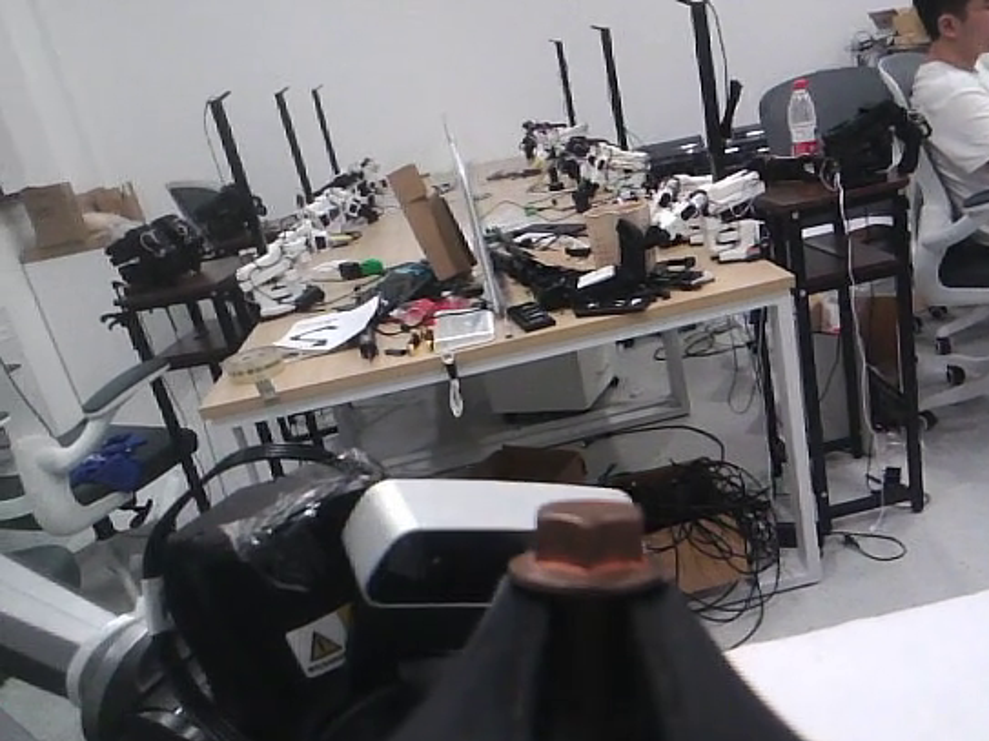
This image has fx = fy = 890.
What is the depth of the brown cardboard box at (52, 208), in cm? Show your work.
Physical span ≈ 24.0 cm
Opposite edges: (45, 185), (64, 244)
Span in pixels = √((64 − 45)² + (244 − 185)²) = 62 px
Distance = focal length × physical span / span in pixels = 890 × 24.0 / 62 = 344.5 cm
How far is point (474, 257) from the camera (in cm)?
227.5
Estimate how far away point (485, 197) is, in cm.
360.8
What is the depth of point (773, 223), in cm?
199.3
